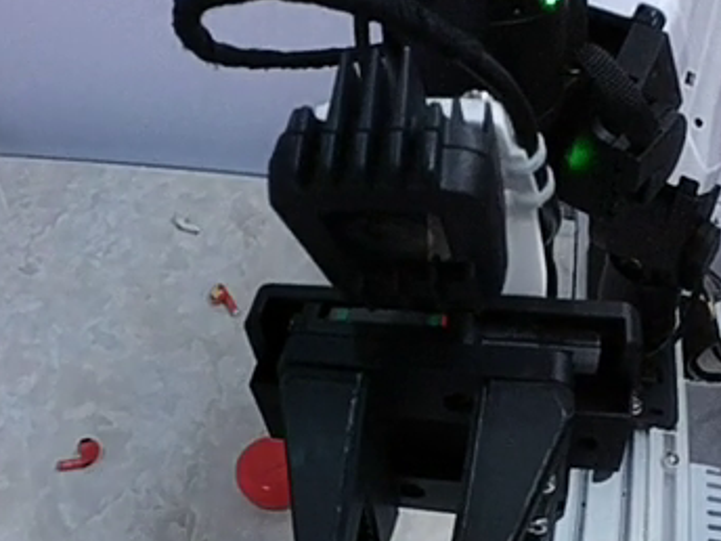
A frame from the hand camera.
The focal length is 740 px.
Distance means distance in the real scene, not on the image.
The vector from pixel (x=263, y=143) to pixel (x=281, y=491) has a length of 455 mm.
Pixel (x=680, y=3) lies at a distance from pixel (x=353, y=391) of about 216 mm.
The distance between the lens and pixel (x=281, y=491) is 434 mm.
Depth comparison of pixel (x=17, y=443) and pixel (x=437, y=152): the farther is pixel (x=17, y=443).
